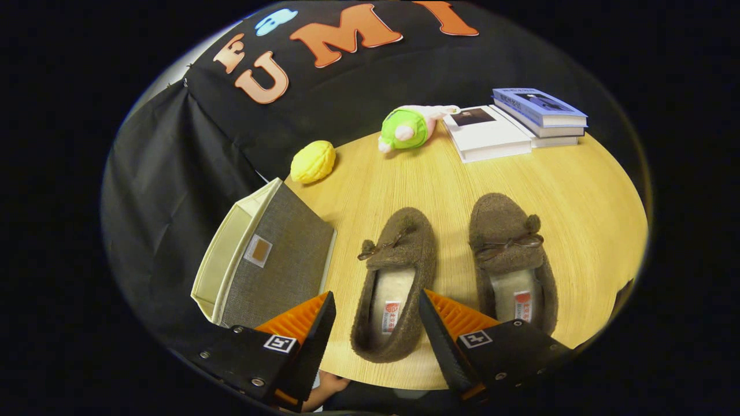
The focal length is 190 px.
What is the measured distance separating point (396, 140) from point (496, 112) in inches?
12.23

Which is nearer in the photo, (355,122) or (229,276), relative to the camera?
(229,276)

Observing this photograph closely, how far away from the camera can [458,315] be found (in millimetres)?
92

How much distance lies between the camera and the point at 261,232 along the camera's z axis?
0.698 feet

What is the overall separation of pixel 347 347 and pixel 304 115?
35.81 inches

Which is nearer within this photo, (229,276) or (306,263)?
(229,276)

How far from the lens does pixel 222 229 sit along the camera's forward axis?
0.978 ft

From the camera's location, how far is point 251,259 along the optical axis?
0.19 meters

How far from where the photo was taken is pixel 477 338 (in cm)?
5.8

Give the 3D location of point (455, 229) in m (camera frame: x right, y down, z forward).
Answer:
(0.117, 0.024, 0.261)

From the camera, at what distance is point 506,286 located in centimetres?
14.3

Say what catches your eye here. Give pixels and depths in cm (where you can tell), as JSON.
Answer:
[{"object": "yellow lemon-shaped toy", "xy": [313, 162], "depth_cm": 53.0}, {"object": "grey fabric storage box", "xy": [271, 257], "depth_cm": 21.9}, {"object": "round wooden table", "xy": [578, 190]}]

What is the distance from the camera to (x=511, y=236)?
0.15 m

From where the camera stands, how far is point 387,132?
1.384ft

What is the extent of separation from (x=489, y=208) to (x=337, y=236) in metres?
0.29

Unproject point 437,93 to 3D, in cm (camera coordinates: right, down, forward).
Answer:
(22.8, -51.7, 53.1)

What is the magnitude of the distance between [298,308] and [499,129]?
0.48 m
